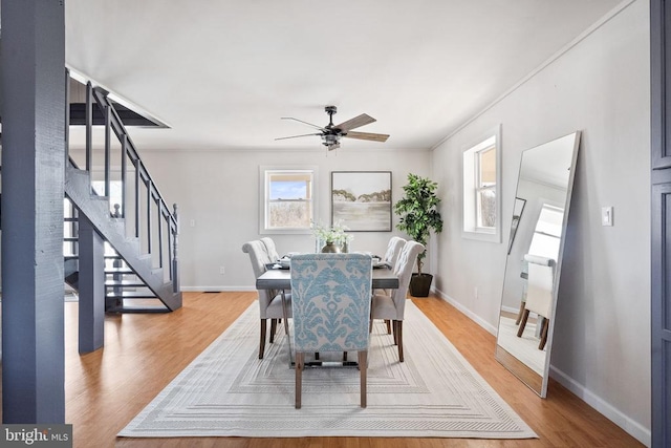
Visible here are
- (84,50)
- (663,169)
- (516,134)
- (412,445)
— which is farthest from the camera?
(516,134)

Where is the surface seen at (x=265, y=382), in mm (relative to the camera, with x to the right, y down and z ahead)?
(-502, 1139, 2734)

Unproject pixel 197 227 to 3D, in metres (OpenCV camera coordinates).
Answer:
(-2.35, 0.05, 6.48)

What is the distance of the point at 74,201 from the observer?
293 centimetres

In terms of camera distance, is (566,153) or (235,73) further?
(235,73)

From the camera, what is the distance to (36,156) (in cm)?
124

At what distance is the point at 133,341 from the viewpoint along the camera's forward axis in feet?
12.3

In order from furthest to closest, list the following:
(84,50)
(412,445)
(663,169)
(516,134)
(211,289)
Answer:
(211,289) → (516,134) → (84,50) → (412,445) → (663,169)

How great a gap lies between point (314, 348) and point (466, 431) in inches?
38.5

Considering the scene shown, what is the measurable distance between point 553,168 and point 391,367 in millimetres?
1938

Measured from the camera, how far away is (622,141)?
7.20 feet

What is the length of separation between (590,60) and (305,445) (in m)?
2.90

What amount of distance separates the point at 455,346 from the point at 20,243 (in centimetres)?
334

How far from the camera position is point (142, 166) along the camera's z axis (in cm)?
427

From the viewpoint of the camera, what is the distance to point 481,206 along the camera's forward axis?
480 centimetres

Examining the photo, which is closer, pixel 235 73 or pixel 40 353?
pixel 40 353

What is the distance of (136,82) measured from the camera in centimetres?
339

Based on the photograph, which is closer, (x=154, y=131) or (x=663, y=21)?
(x=663, y=21)

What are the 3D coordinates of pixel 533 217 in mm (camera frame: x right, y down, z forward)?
(1552, -49, 2984)

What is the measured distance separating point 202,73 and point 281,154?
328 centimetres

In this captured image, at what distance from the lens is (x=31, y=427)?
1.27m

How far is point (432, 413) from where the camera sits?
2289 mm

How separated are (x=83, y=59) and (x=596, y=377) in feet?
14.0
